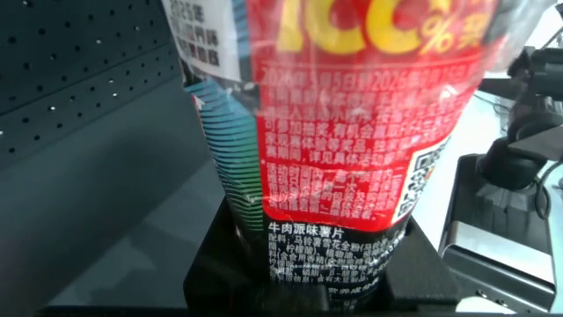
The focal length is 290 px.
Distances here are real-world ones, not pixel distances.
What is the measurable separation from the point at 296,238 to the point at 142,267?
21.7 centimetres

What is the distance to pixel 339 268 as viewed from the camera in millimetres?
66

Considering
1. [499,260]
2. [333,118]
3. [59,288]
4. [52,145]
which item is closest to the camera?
[333,118]

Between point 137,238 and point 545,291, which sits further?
point 545,291

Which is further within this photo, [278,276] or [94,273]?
[94,273]

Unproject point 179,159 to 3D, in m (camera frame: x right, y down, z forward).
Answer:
(-0.116, -0.003, 0.323)

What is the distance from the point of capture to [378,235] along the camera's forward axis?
0.199ft

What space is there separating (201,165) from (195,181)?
24 millimetres

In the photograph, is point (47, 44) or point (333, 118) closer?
point (333, 118)

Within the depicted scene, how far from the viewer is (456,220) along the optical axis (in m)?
0.44

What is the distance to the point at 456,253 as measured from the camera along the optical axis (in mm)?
402

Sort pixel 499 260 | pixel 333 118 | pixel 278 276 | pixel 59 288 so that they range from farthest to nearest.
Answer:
pixel 499 260 > pixel 59 288 > pixel 278 276 > pixel 333 118

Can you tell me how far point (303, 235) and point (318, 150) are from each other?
0.02m

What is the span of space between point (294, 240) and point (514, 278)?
1.494 feet

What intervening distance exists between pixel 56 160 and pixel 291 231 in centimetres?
31.8

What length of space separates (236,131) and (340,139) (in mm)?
19

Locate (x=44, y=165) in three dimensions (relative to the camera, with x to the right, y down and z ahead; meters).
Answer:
(-0.232, 0.002, 0.279)

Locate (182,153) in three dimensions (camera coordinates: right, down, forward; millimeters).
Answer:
(-114, -10, 331)

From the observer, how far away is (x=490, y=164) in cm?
46.8

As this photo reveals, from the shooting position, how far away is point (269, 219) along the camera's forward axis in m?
0.06

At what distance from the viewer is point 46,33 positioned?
242 millimetres

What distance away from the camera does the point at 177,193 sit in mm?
291

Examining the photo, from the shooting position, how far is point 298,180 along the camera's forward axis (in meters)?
0.06
